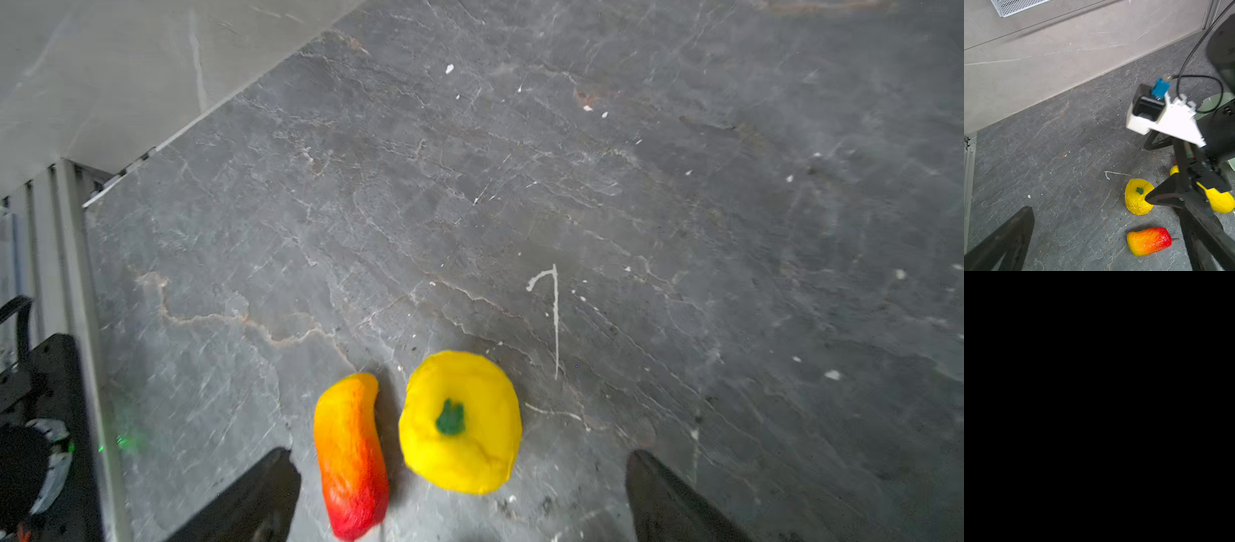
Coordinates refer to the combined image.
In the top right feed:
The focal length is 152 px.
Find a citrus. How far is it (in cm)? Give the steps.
Position in the image: (1137, 199)
Edge pixels: (1138, 215), (1139, 179)
Size in pixels = √((1139 − 1138)² + (215 − 179)²) = 36 px
Physical size ≈ 7.1 cm
Distance = focal length × physical size ÷ size in pixels = 152 × 7.1 ÷ 36 = 30.0 cm
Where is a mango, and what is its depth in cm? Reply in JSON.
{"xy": [1148, 240], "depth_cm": 27.8}
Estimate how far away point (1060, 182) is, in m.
0.398
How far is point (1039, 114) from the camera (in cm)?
55.9
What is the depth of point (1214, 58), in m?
0.120
